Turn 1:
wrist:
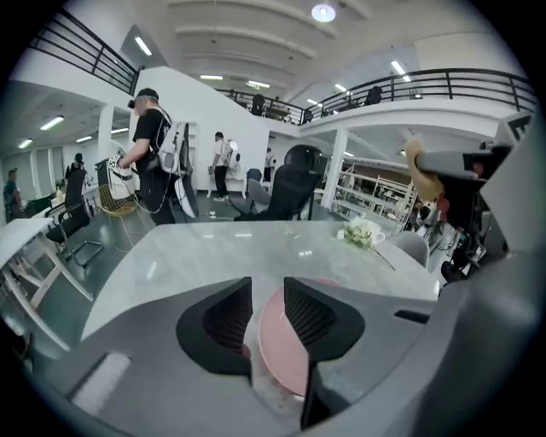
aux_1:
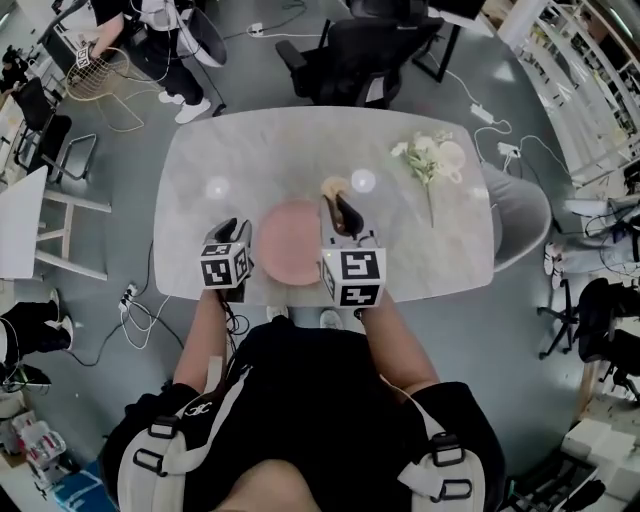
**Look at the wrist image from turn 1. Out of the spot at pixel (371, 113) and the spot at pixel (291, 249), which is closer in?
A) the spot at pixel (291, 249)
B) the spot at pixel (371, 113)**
A

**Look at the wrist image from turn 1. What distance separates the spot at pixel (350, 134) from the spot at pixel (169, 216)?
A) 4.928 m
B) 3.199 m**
A

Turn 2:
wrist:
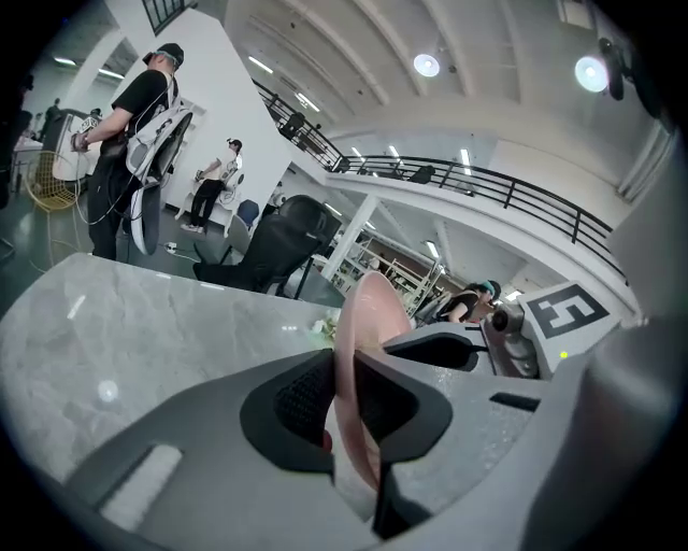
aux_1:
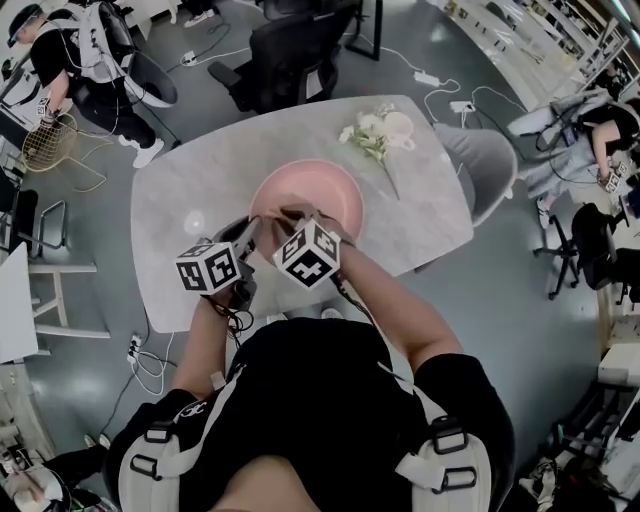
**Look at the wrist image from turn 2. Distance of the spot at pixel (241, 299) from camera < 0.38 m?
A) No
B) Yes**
A

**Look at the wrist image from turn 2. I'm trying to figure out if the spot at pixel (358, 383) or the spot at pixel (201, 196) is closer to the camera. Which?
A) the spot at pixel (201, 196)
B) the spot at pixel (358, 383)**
B

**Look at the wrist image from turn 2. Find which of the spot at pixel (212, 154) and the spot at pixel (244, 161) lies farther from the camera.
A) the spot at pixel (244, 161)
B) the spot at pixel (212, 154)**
A

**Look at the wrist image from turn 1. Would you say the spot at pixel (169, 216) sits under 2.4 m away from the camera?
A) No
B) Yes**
B

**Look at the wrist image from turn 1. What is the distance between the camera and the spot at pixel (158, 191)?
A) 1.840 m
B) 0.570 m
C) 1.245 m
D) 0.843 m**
D

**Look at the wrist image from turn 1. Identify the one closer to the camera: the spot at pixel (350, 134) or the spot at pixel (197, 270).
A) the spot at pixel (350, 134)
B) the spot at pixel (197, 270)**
B

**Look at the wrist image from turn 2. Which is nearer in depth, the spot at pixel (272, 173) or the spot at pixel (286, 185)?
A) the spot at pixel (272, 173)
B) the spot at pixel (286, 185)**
A

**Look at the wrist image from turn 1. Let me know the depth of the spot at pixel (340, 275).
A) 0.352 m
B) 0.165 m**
A

